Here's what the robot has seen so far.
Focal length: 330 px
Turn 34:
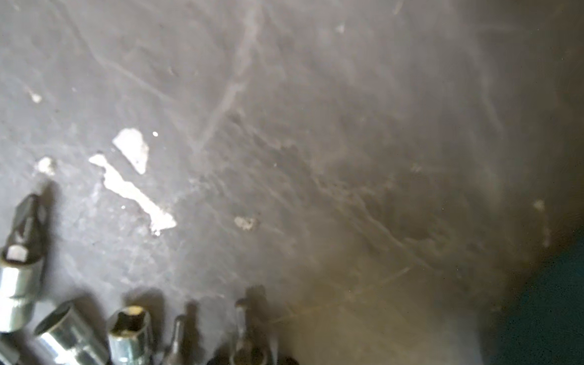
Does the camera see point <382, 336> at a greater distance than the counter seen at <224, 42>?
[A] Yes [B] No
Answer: [A] Yes
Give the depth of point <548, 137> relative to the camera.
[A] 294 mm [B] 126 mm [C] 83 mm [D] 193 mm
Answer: [C] 83 mm
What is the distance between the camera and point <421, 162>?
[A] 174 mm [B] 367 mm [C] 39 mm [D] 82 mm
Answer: [D] 82 mm
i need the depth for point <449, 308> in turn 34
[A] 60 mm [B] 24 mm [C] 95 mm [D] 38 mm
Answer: [C] 95 mm
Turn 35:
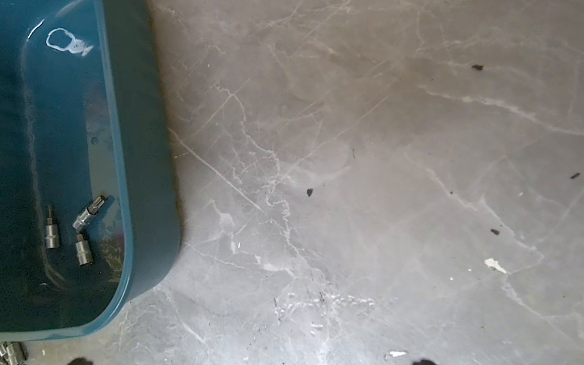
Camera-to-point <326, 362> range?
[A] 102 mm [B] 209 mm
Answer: [B] 209 mm
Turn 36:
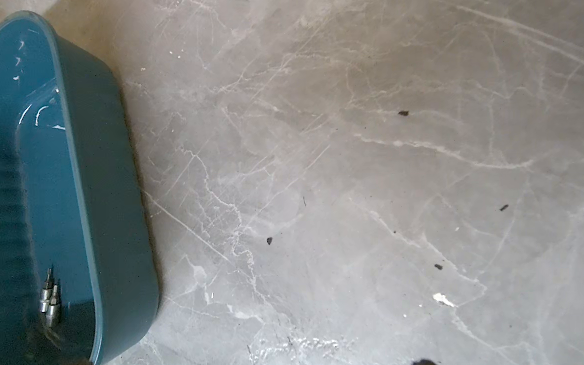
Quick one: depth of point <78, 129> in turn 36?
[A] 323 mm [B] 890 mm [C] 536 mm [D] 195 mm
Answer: [D] 195 mm
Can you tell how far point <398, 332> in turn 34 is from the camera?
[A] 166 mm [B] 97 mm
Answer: [B] 97 mm
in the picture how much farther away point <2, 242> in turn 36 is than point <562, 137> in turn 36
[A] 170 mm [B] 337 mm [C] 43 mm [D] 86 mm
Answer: [D] 86 mm
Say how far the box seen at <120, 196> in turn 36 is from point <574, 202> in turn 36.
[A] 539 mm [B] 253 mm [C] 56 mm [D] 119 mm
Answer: [B] 253 mm
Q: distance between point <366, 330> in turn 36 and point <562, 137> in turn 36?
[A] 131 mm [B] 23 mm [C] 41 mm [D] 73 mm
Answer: [A] 131 mm
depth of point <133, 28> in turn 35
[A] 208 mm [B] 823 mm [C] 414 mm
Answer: [A] 208 mm
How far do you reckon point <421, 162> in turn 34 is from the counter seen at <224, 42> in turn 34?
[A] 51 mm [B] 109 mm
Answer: [A] 51 mm
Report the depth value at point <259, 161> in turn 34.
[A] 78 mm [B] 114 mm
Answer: [A] 78 mm
